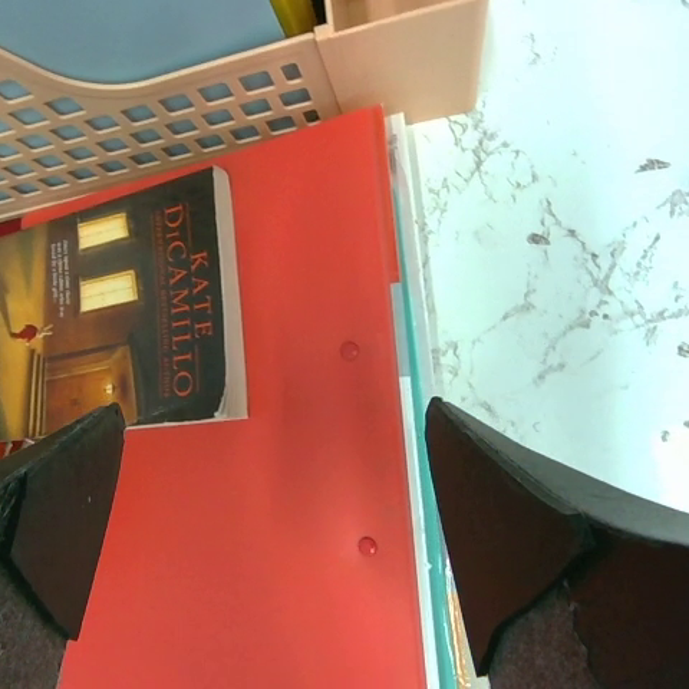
Query: Coming at the book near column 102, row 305 from the same side as the red plastic folder: is that the left or right in the camera image?
Result: Right.
Query: Suppose the picture were reflected as in a mirror. Where would the gripper sit relative to the book, left or right?
Result: Left.
Query: If a waterline drawn on the image rose steadily from its bottom edge, which of the red plastic folder or the book would it reach first?
Result: The red plastic folder.
